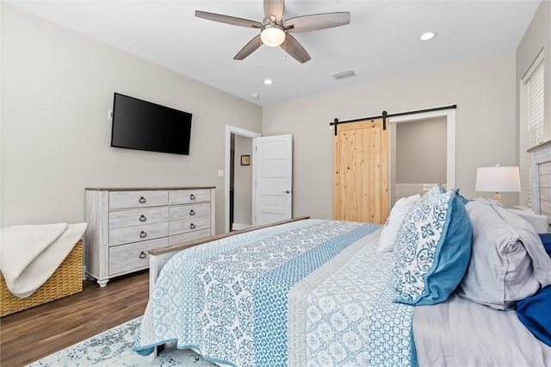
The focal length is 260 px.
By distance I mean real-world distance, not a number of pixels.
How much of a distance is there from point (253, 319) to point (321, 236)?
0.99 metres

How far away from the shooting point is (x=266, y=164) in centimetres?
508

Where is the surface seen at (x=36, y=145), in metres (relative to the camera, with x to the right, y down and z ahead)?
(-2.29, -0.37, 2.50)

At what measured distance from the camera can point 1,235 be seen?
204 centimetres

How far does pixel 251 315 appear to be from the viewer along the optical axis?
3.76 feet

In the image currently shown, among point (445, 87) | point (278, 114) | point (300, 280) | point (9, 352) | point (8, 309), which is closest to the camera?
point (300, 280)

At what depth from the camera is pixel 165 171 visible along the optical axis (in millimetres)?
3629

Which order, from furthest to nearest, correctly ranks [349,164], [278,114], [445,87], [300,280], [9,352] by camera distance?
[278,114], [349,164], [445,87], [9,352], [300,280]

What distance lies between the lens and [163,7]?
7.76 ft

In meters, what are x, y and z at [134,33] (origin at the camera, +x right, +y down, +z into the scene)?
(-1.50, -1.60, 2.79)

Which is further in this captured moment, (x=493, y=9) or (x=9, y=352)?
(x=493, y=9)

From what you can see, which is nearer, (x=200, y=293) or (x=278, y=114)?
(x=200, y=293)

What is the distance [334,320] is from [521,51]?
12.2 feet

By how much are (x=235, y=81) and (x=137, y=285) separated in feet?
10.1

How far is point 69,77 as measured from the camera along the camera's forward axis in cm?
272

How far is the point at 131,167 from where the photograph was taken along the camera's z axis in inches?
128

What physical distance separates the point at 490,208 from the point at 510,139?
2746 millimetres

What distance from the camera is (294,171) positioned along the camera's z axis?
16.2ft

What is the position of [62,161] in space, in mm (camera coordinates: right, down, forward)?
(-2180, -225, 2672)

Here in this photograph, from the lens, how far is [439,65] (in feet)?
11.6

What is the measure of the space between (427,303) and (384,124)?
11.5ft

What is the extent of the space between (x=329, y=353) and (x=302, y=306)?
0.18 m
